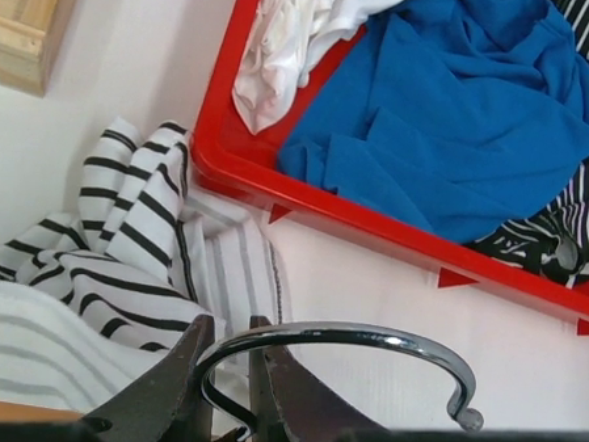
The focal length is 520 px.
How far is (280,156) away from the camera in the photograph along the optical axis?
0.366m

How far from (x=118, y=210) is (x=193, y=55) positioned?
16.0cm

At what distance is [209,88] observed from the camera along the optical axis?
0.290m

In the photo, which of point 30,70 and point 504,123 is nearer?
point 30,70

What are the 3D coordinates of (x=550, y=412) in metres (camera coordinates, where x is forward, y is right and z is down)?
(0.433, 0.211, 0.159)

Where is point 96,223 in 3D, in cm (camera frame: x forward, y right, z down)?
(27.7, -11.0, 0.1)

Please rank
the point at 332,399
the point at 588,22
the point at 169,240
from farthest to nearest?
1. the point at 588,22
2. the point at 169,240
3. the point at 332,399

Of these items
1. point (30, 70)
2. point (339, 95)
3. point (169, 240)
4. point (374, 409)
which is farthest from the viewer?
point (339, 95)

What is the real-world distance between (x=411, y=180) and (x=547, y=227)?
0.132m

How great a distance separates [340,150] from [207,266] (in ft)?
0.411

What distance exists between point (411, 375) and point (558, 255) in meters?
0.159

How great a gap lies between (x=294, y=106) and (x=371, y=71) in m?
0.076

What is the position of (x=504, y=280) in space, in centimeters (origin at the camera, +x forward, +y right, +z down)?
(34.7, 13.6, 3.9)

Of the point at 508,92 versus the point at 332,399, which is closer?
the point at 332,399

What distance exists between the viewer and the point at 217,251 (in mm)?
318

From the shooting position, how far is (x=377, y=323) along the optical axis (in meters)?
0.386

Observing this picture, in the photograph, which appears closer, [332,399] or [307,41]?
[332,399]

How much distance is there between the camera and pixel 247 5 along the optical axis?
31.2 cm

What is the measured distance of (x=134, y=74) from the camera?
355 mm

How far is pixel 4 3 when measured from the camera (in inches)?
12.76

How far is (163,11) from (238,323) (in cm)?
23.2

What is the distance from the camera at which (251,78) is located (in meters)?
0.368

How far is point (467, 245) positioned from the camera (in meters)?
0.410
